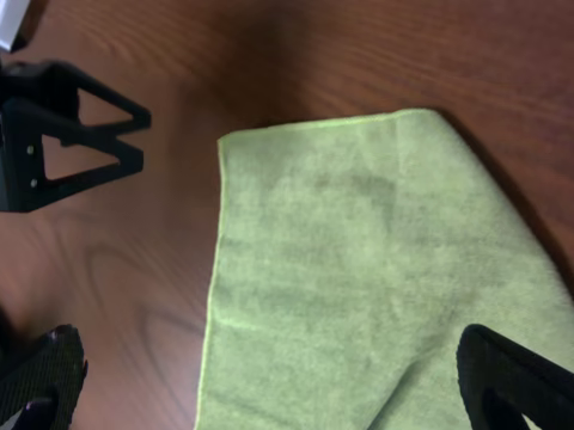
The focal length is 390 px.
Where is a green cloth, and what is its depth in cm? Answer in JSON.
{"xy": [380, 252], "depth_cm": 27.4}
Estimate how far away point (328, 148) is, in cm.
30.8
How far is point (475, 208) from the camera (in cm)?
24.8
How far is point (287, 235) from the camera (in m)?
0.314
